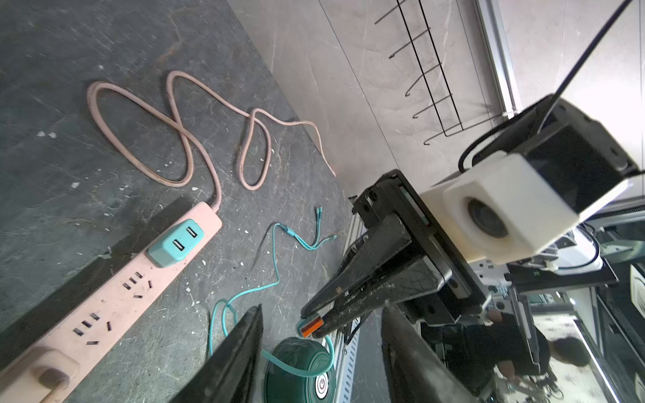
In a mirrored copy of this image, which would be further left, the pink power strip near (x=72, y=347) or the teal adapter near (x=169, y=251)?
the teal adapter
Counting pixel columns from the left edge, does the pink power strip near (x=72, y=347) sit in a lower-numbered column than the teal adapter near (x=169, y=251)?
yes
